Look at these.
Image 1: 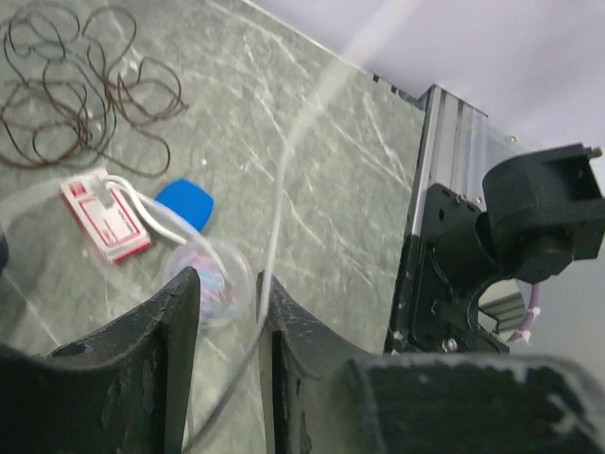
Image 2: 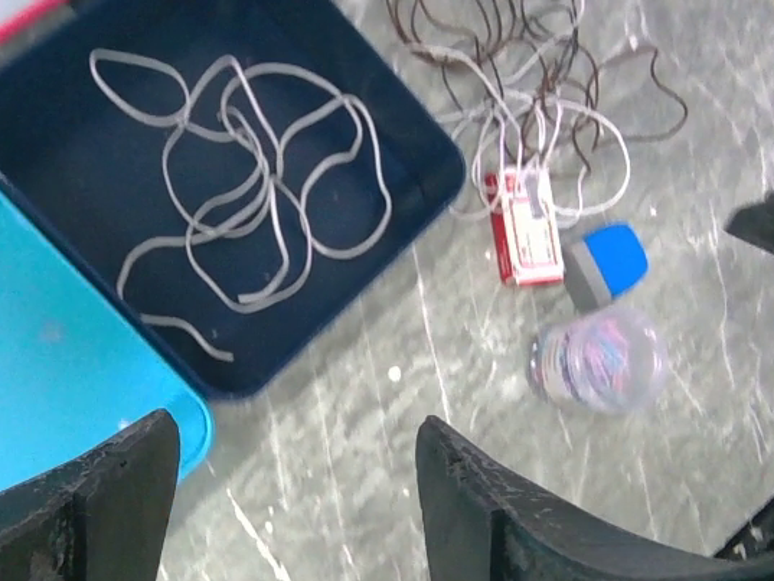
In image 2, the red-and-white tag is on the right.
